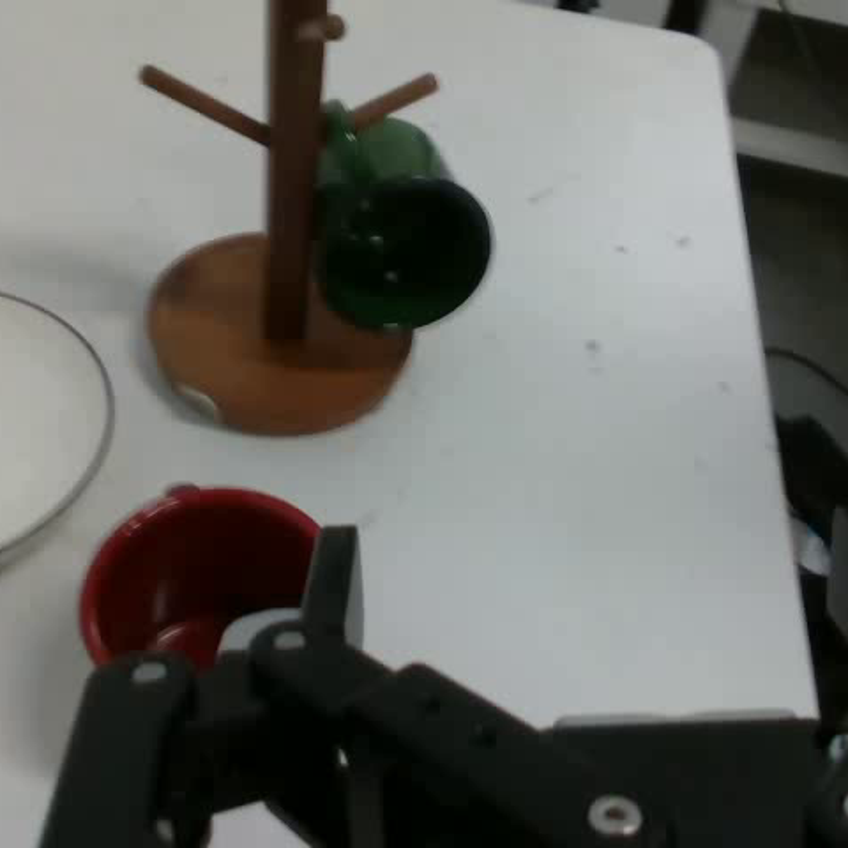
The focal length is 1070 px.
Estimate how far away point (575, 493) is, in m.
0.561
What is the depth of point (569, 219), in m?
0.731
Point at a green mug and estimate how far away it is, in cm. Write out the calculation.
Position in the image: (401, 230)
Opposite edges: (403, 122), (403, 327)
Apparent span = 327 - 122 = 205 px
True span ≈ 10.0 cm
Depth = focal length × true span / apparent span = 1070 × 10.0 / 205 = 52.2 cm
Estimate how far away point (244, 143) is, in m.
0.729
